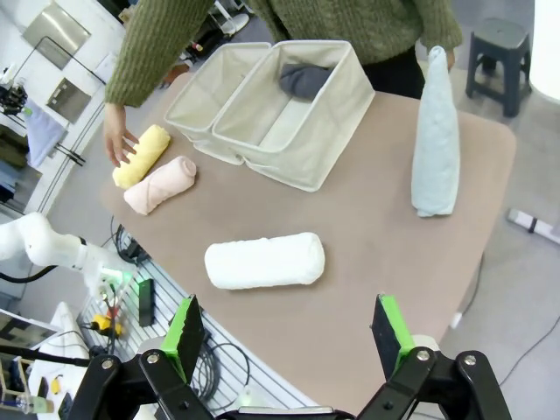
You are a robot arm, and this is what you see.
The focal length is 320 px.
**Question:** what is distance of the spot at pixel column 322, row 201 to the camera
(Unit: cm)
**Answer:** 60.9 centimeters.

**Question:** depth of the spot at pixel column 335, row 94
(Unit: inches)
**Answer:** Roughly 21.7 inches.

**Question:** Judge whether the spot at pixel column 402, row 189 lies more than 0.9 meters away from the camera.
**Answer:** no

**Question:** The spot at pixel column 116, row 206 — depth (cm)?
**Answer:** Close to 97.2 centimeters.

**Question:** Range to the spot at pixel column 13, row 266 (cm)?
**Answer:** Roughly 297.6 centimeters from the viewpoint.

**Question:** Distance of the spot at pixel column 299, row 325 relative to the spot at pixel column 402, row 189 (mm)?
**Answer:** About 302 millimeters, straight-line.

